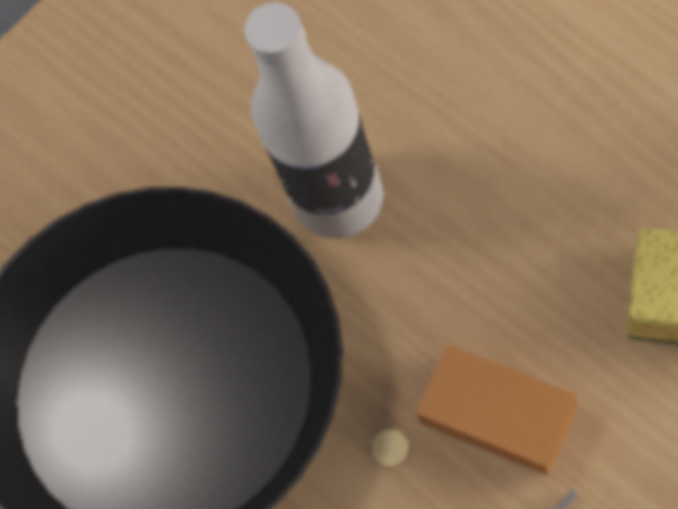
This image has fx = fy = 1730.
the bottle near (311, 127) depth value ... 991 millimetres
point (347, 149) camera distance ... 1028 millimetres
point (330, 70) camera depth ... 996 millimetres
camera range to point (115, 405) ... 1108 millimetres
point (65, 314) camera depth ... 1136 millimetres
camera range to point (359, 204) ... 1096 millimetres
